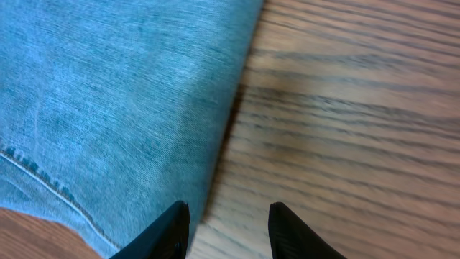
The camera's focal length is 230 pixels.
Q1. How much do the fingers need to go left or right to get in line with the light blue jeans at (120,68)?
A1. Left by 0.070 meters.

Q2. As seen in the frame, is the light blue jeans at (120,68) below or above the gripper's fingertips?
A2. Above.

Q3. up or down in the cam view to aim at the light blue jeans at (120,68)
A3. Up.

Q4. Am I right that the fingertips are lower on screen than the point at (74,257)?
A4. No.

